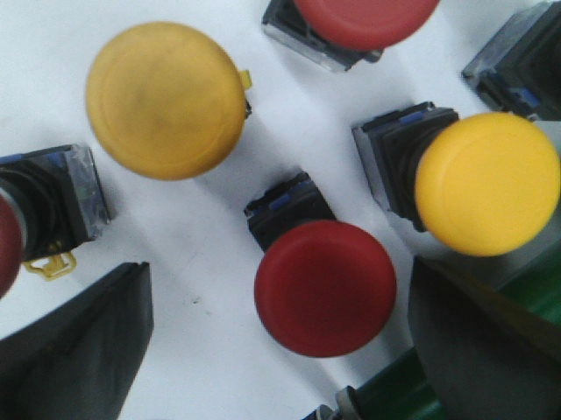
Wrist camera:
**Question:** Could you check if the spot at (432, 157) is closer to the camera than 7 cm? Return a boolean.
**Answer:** false

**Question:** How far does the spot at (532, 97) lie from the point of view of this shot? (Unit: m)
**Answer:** 0.153 m

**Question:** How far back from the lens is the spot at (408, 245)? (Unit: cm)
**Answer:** 19.5 cm

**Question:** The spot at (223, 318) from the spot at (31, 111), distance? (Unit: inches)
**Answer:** 4.6 in

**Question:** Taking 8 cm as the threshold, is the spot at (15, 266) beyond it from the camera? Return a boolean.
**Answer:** true

